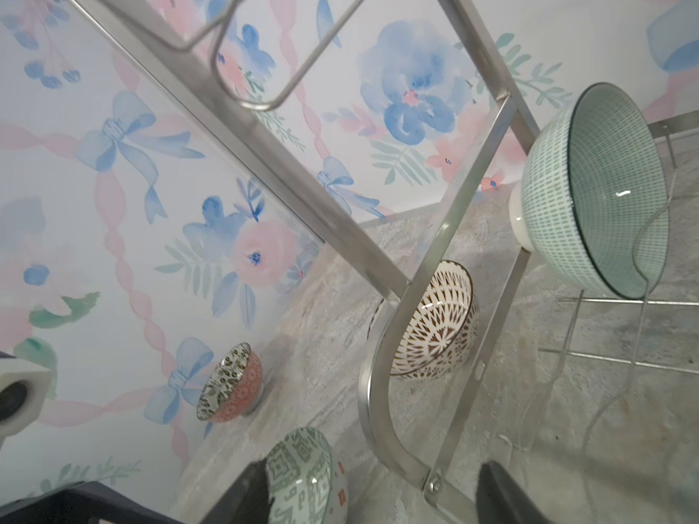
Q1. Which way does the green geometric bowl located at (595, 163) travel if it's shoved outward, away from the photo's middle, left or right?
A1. right

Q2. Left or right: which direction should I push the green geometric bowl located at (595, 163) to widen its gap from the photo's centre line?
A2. right

